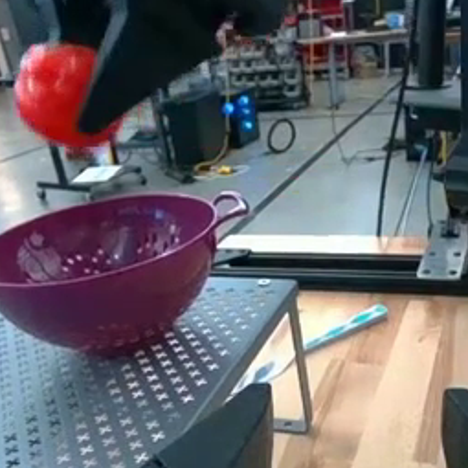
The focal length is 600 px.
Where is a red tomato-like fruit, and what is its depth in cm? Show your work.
Location: (52, 83)
Edge pixels: (44, 45), (79, 147)
Span in the image = √((79 − 44)² + (147 − 45)²) = 108 px
True span ≈ 5.1 cm
Distance from the camera = focal length × true span ÷ span in the image = 600 × 5.1 ÷ 108 = 28.3 cm
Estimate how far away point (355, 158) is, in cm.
416.6
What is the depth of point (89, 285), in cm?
31.1
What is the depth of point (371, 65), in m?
5.05
